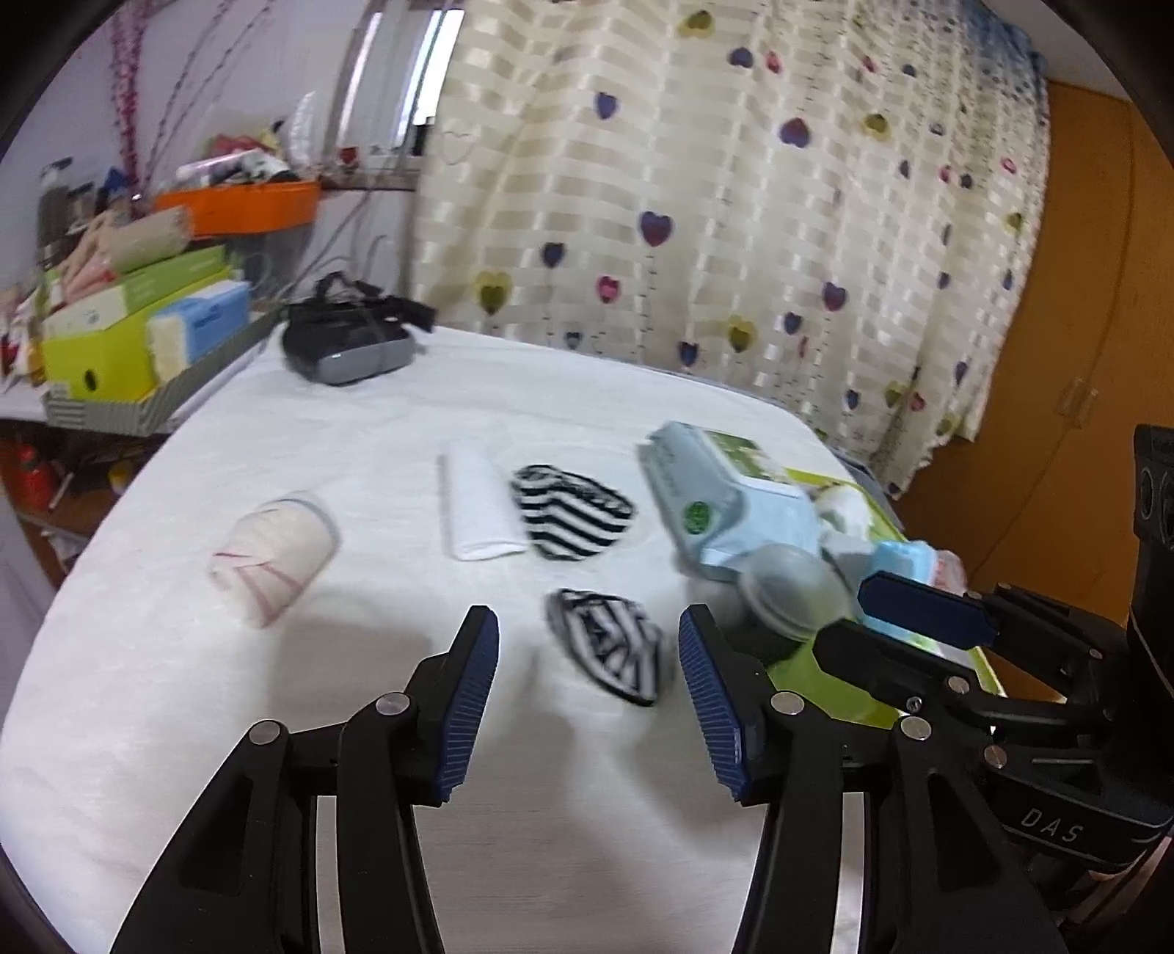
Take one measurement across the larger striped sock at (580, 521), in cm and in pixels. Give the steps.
Real size ≈ 7.6 cm
Edges: (513, 499), (622, 536)
Apparent size = √((622 − 513)² + (536 − 499)²) = 115 px
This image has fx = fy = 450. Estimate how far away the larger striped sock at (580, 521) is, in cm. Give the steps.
Distance = focal length × real size / apparent size = 450 × 7.6 / 115 = 29.7 cm
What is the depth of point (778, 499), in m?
0.29
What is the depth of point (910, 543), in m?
0.26
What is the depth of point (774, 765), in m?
0.06
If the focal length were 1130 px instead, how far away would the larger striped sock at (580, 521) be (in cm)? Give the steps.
Distance = focal length × real size / apparent size = 1130 × 7.6 / 115 = 74.7 cm
